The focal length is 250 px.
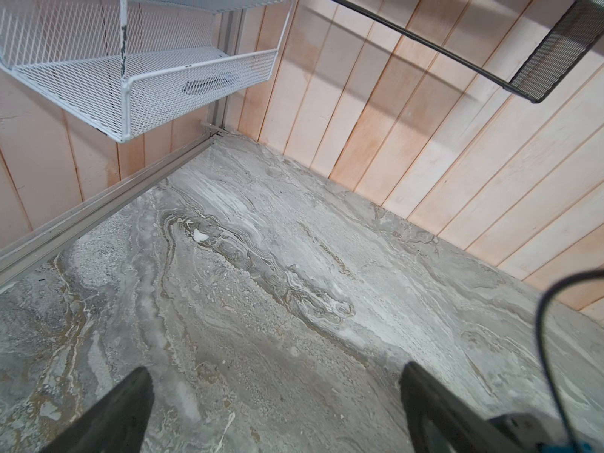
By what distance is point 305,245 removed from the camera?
1.311ft

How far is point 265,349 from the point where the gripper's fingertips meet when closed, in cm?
18.8

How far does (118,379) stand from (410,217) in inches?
23.69

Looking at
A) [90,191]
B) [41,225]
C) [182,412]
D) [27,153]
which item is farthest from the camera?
[90,191]

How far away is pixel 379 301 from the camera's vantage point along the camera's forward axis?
1.252 feet

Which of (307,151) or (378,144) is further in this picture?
(307,151)

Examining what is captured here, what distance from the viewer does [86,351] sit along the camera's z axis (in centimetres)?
19.8

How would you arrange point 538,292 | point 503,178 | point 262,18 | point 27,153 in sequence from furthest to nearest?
point 538,292 > point 503,178 > point 262,18 > point 27,153

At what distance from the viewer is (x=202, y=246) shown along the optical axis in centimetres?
32.0

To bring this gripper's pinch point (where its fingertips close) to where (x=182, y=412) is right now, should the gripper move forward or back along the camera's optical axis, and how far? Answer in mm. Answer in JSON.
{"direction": "forward", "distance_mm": 108}

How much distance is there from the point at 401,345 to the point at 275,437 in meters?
0.200

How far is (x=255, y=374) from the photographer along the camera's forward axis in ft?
0.801

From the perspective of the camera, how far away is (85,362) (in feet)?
0.635

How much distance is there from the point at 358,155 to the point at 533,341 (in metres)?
0.434

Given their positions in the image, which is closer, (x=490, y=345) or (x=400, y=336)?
(x=400, y=336)

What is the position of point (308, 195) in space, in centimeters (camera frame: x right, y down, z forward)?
(1.1, -5.5, 50.2)

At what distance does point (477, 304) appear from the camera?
472 mm

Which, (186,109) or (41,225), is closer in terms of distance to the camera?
(186,109)

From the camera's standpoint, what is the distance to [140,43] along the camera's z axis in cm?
32.2

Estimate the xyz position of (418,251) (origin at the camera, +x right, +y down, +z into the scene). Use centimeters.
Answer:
(22.1, 4.6, 51.6)

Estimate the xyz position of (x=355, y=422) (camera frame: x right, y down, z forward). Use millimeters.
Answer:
(51, 182, 254)

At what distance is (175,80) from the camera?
0.718 feet

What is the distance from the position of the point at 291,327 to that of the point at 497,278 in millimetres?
493

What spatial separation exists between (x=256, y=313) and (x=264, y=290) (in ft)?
0.107

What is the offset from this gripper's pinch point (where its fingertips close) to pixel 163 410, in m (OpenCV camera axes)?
(-0.104, 0.089, 0.103)

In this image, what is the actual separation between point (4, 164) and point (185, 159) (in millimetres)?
247

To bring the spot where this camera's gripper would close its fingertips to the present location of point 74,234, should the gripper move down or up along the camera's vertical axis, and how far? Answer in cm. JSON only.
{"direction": "up", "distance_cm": 4.5}
